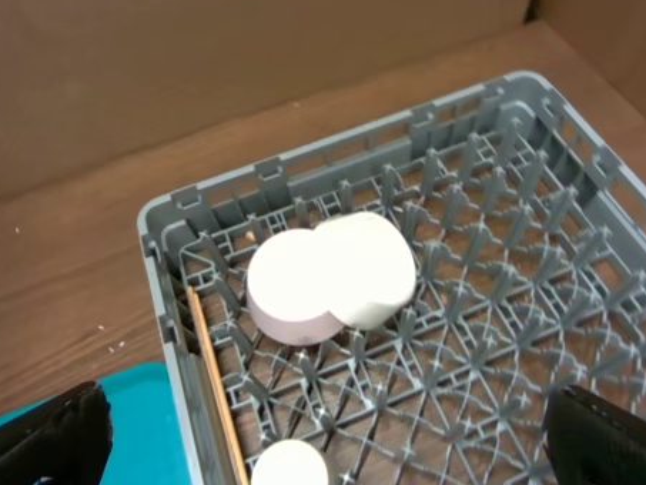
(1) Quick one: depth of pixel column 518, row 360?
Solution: 18.4 inches
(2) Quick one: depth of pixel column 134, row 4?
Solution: 20.1 inches
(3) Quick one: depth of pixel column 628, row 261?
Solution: 19.3 inches
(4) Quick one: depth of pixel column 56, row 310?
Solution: 22.1 inches
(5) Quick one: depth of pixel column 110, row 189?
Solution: 25.5 inches
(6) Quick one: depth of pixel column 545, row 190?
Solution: 22.4 inches
